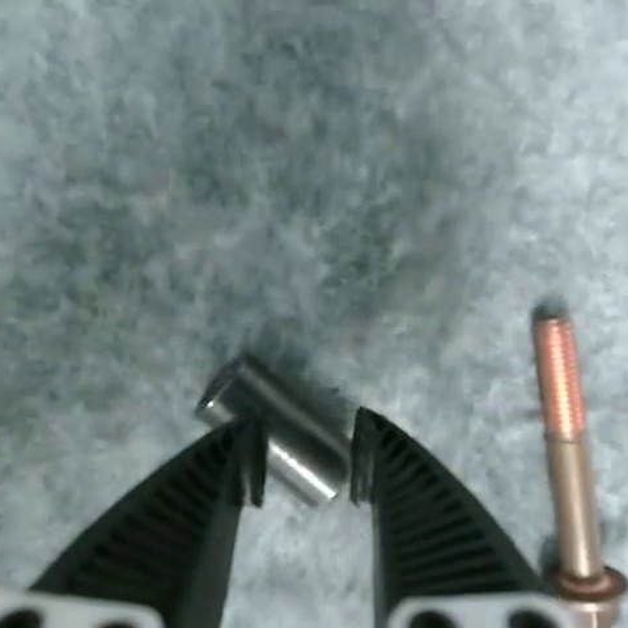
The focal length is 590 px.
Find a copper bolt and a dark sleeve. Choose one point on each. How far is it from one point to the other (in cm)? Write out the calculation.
Copper bolt: at (568, 452), depth ≈ 14.1 cm
Dark sleeve: at (272, 421), depth ≈ 12.3 cm
Gap across the image ≈ 7.0 cm
Depth gap = 14.1 - 12.3 = 1.8 cm
Straight-line distance = sqrt(gap across the image^2 + depth gap^2) = sqrt(7.0^2 + 1.8^2) = 7.2 cm
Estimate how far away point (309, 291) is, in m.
0.132
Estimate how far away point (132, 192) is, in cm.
12.4
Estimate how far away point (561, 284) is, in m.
0.142
